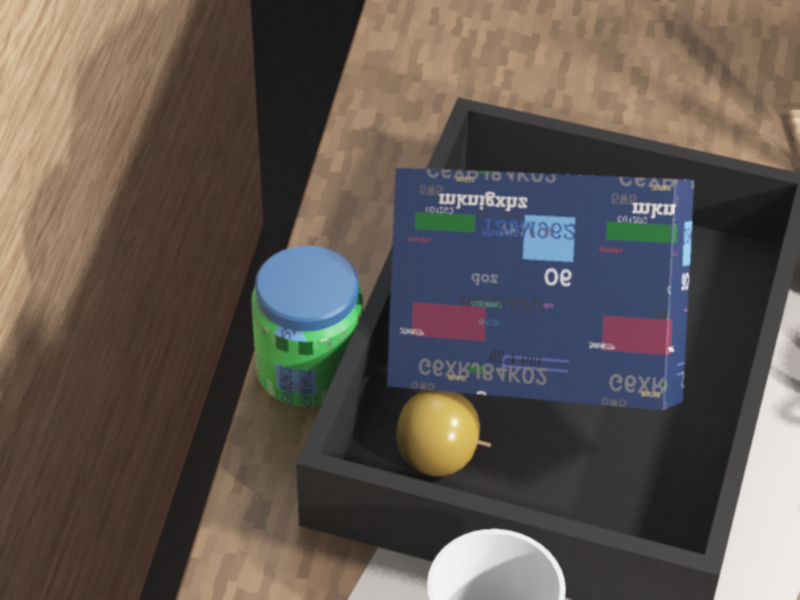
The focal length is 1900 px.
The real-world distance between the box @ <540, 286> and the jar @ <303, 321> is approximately 0.18 m.
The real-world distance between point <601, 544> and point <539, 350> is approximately 0.15 m.
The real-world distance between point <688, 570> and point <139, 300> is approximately 0.95 m.
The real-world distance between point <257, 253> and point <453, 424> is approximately 1.34 m.
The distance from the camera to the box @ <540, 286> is 1.35 m.
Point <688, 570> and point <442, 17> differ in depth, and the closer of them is point <688, 570>.
